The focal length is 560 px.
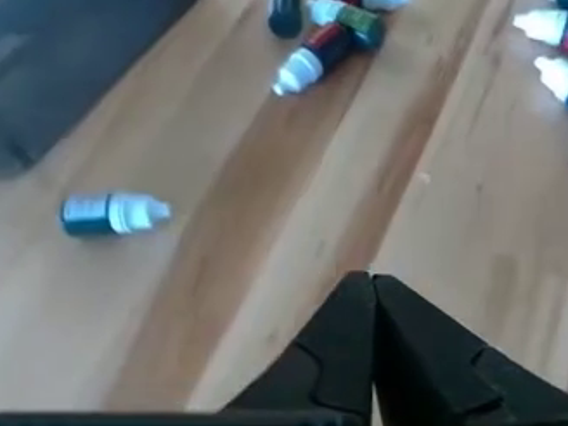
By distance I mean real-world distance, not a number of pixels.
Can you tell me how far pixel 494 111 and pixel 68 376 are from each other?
0.226m

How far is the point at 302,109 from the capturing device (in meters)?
0.287

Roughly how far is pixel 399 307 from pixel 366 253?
155 mm

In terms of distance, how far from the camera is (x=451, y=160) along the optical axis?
0.851 ft

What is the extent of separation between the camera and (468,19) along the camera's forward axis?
0.301 metres

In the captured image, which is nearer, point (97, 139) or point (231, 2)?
point (97, 139)

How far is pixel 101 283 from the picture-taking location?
0.836 ft

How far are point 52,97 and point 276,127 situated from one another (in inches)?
4.36

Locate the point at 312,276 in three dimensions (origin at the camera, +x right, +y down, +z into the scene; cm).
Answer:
(1.3, 2.7, 24.1)

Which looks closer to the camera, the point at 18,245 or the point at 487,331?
the point at 487,331

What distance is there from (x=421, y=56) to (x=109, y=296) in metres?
0.196

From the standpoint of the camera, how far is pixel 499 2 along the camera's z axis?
11.96 inches

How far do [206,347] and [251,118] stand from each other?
0.118m

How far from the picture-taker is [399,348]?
3.08 inches

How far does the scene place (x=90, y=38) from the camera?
287 mm

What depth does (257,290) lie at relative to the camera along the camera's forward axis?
24.2 cm

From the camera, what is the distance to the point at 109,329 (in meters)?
0.243

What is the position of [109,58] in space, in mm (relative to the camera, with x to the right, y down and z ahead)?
(-92, -82, 303)

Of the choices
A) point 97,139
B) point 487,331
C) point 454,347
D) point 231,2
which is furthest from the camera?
point 231,2

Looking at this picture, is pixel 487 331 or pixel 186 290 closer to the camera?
pixel 487 331

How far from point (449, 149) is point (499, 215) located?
41 millimetres

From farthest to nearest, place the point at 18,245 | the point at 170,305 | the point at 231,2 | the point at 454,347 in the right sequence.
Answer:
the point at 231,2
the point at 18,245
the point at 170,305
the point at 454,347

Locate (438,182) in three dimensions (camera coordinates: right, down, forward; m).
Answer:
(0.072, -0.014, 0.254)
